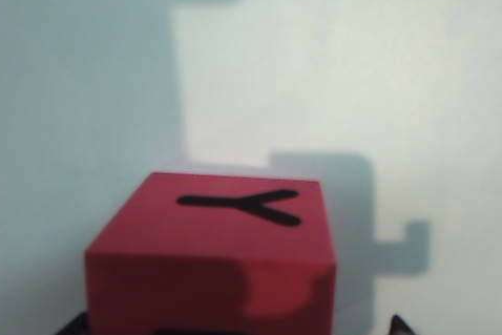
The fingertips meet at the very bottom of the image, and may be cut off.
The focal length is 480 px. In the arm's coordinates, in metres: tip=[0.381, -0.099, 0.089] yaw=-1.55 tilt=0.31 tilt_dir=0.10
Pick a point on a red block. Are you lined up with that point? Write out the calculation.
Red block: at (211, 267)
Where the gripper would land: (238, 332)
Error right in the picture ≈ -0.006 m
Error up in the picture ≈ 0.015 m
Picture right, in the arm's axes = (cos(yaw), sin(yaw)) = (cos(-1.55), sin(-1.55)) = (0.021, -1.000)
Picture up, in the arm's axes = (-sin(yaw), cos(yaw)) = (1.000, 0.021)
Move = error right × picture right + error up × picture up = -0.006 × (0.021, -1.000) + 0.015 × (1.000, 0.021) = (0.015, 0.006) m
New position = tip + move = (0.381, -0.099) + (0.015, 0.006) = (0.396, -0.093) m
Length of the move = √(0.015² + 0.006²) = 0.016 m
Lined up (within 0.02 m)? 0.016 < 0.02, so yes
